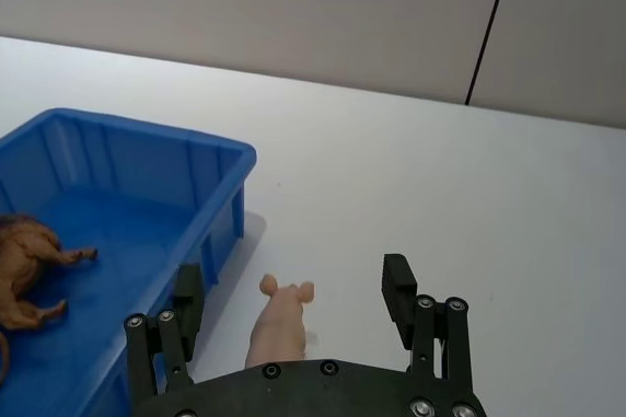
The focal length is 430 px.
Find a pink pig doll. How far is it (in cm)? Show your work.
Position in the image: (280, 328)
Edges: (256, 320), (305, 329)
Size in the image = √((305 - 256)² + (329 - 320)²) = 50 px
Physical size ≈ 2.6 cm
Depth = focal length · physical size / size in the image = 430 · 2.6 / 50 = 22.4 cm
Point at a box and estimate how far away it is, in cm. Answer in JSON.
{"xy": [152, 129], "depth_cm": 32.3}
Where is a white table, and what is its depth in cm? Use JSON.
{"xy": [458, 183], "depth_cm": 39.5}
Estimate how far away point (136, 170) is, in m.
0.347
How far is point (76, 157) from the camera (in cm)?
35.9
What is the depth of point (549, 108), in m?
0.501
